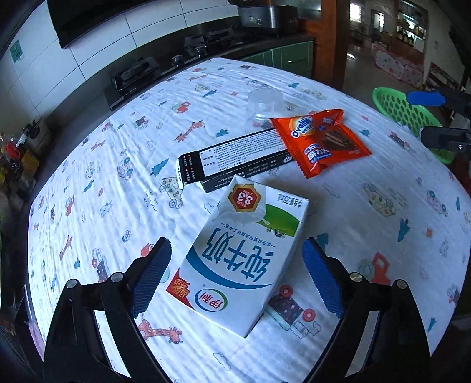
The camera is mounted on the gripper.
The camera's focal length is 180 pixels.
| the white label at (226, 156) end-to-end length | 9cm |
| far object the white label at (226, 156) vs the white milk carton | the white label |
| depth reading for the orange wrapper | 17cm |
